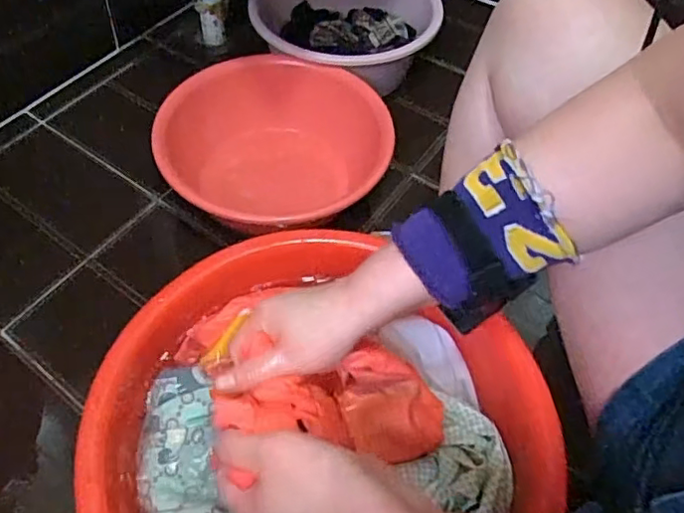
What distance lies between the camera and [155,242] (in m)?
0.882

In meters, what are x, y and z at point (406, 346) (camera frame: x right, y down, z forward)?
(0.054, 0.077, 0.543)

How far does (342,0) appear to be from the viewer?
111.3 cm

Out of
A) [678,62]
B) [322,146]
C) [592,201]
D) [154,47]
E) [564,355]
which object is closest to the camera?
[678,62]

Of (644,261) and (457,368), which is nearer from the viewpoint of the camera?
(644,261)

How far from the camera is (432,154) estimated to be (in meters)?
1.019

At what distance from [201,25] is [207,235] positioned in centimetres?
48.3

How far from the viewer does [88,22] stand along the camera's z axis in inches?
44.11

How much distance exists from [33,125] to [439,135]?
740 millimetres

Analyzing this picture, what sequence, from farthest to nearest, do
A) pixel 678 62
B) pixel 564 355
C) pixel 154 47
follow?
pixel 154 47
pixel 564 355
pixel 678 62

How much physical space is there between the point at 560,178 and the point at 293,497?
245mm

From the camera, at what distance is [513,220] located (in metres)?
0.378

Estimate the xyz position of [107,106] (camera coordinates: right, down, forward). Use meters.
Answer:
(-0.456, -0.292, 1.080)

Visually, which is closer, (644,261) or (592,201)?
(592,201)

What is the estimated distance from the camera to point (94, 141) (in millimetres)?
1068

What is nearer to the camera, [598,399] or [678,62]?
[678,62]

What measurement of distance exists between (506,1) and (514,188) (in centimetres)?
25.4

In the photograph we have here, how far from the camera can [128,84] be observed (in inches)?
43.17

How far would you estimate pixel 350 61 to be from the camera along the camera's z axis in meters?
0.961

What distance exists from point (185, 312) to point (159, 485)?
0.140 metres

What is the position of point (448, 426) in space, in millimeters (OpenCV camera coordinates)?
(84, 135, 511)

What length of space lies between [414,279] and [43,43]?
3.514ft

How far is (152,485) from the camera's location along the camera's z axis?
1.503 feet
